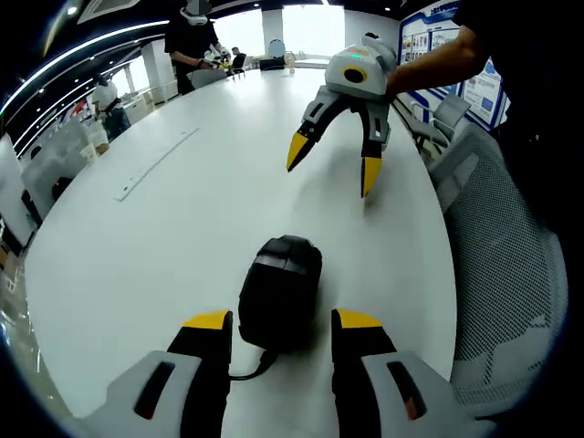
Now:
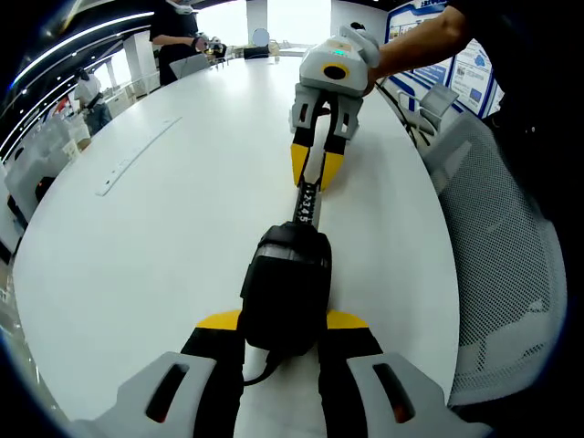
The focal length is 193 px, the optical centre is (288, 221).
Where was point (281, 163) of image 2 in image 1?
[291, 176]
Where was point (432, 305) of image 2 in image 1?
[432, 316]
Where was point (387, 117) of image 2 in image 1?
[397, 129]
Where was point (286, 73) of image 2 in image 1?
[300, 85]
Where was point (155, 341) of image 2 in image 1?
[162, 335]
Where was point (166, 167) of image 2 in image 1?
[183, 176]
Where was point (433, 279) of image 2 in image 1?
[435, 291]
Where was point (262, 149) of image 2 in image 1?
[274, 162]
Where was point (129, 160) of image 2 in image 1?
[147, 167]
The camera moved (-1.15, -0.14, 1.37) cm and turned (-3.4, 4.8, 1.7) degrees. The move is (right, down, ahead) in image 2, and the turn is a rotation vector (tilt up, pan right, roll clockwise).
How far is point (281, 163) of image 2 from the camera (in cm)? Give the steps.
Match in image 1: (291, 176)
Lens distortion: small
Corrected for the turn = (291, 176) rotated by (3.4, -4.8, -1.7) degrees = (273, 164)
Disparity in x = 273 - 281 = -8 px, too small to triangulate
Depth by eye: about 27.5 cm
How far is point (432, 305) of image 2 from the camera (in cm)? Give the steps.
Match in image 1: (432, 316)
Lens distortion: too large to triangulate
Depth by eye: about 15.9 cm
